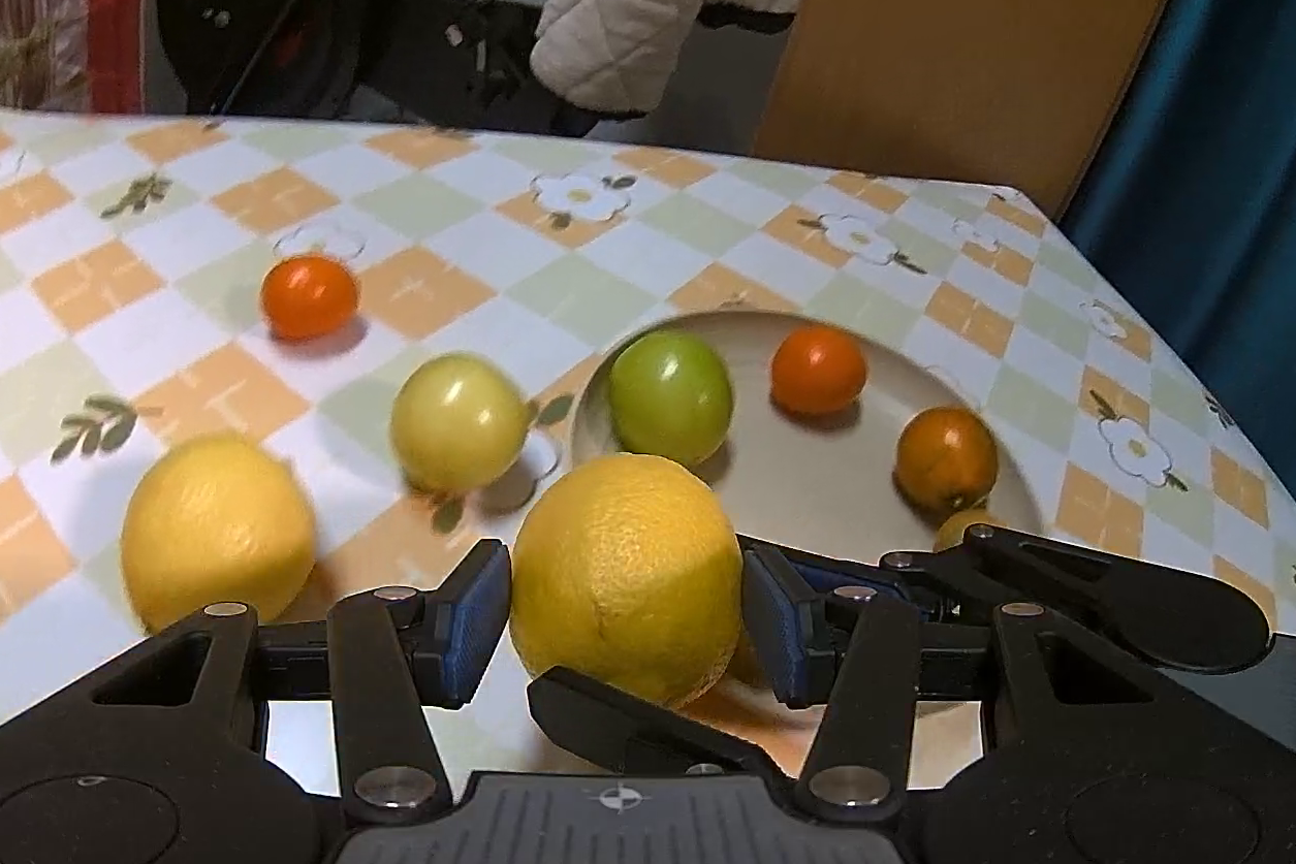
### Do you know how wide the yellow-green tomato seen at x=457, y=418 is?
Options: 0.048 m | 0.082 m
0.048 m

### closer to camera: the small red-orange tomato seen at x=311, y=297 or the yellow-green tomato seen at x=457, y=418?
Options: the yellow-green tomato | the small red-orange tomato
the yellow-green tomato

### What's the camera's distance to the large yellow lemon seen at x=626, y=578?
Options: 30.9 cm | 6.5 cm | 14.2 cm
14.2 cm

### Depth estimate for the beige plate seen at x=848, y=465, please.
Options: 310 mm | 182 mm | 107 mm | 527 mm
310 mm

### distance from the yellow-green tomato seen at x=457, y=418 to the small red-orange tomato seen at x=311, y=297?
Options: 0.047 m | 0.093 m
0.093 m

